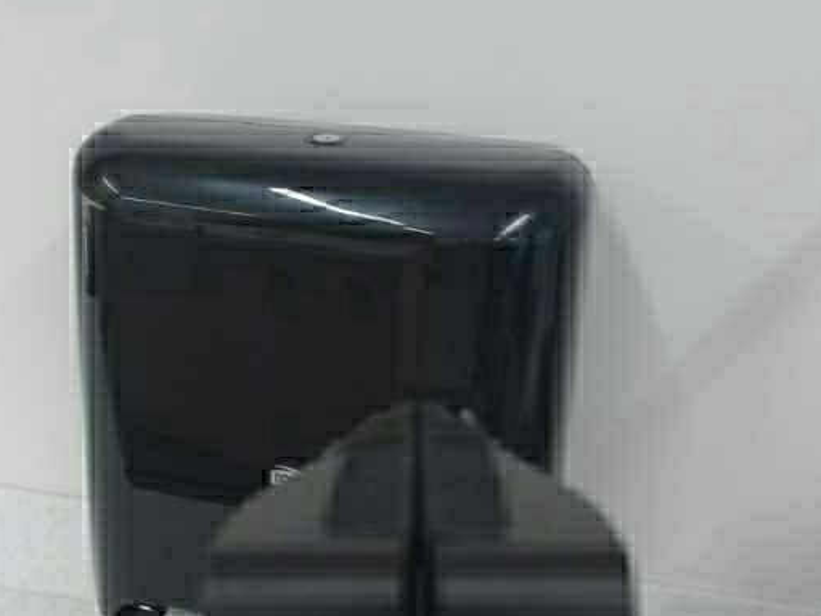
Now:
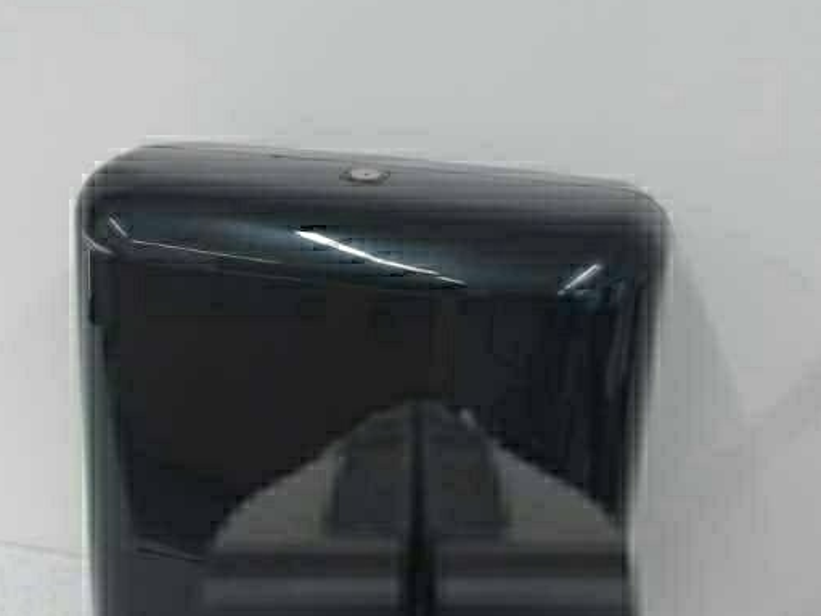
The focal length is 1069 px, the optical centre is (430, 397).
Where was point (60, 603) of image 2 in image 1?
[57, 541]
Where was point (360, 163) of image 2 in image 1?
[320, 129]
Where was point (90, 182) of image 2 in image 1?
[90, 144]
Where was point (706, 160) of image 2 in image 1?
[630, 125]
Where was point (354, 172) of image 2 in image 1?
[317, 136]
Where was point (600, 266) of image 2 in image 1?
[531, 214]
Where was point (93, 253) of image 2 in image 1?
[92, 211]
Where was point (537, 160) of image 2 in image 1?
[482, 127]
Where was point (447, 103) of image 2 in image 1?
[401, 77]
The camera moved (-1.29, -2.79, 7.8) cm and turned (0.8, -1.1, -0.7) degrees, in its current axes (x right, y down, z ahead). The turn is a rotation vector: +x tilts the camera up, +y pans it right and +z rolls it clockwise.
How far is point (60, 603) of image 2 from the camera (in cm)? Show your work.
In image 1: (57, 541)
Lens distortion: small
With the camera's turn undone = (57, 541) rotated by (-0.8, 1.1, 0.7) degrees = (77, 551)
Disparity in y = 551 - 603 = -52 px
Pixels from centre = 551 - 397 = 154 px
Depth = (focal length * move down - pixels from centre * move ahead) / disparity = (1069 * (-2.79) - 154 * 7.8) / (-52) = (-2982.51 - 1201.2) / (-52) = -4183.71 / (-52) = 80.5 cm
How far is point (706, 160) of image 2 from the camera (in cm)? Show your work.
In image 1: (630, 125)
Lens distortion: small
With the camera's turn undone = (630, 125) rotated by (-0.8, 1.1, 0.7) degrees = (654, 142)
Disparity in x = 654 - 706 = -52 px
Pixels from centre = 654 - 430 = 224 px
Depth = (focal length * move right - pixels from centre * move ahead) / disparity = (1069 * (-1.29) - 224 * 7.8) / (-52) = (-1379.01 - 1747.2) / (-52) = -3126.21 / (-52) = 60.1 cm
